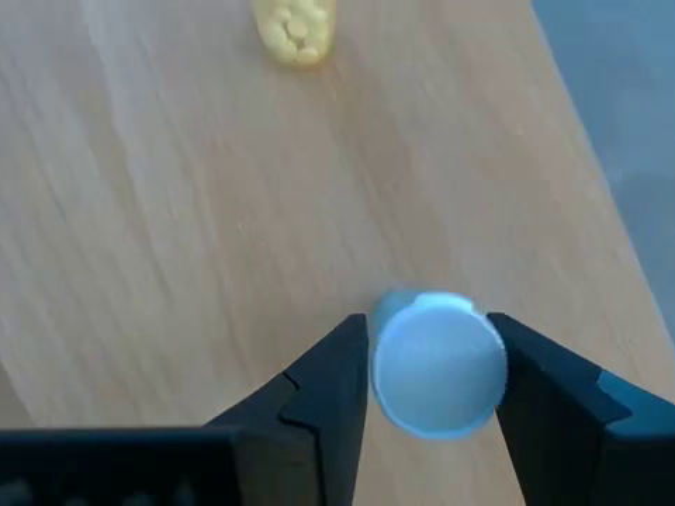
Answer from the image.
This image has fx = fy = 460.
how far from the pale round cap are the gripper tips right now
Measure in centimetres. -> approx. 2 cm
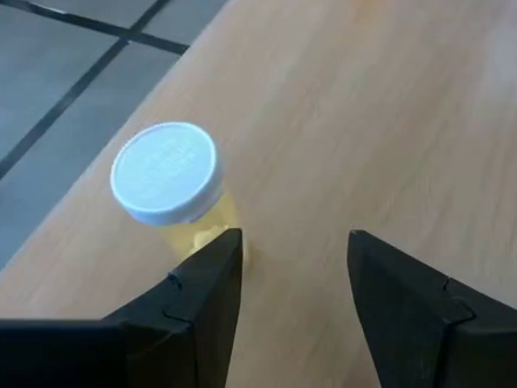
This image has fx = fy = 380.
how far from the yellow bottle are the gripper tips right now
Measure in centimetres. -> approx. 4 cm
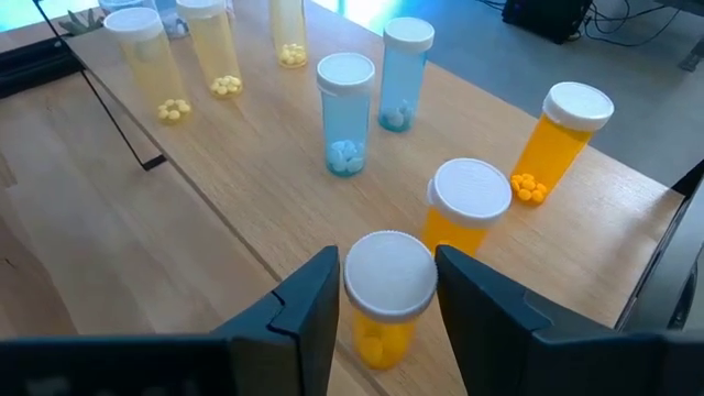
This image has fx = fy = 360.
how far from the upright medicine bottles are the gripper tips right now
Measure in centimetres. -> approx. 8 cm
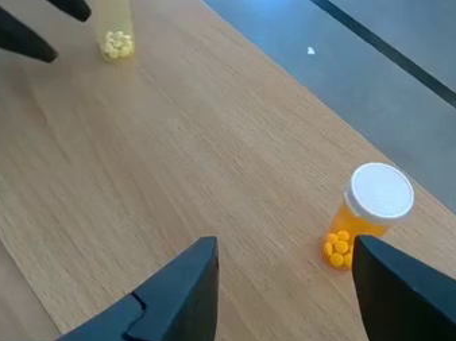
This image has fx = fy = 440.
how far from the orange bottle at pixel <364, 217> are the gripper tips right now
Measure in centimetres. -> approx. 7 cm
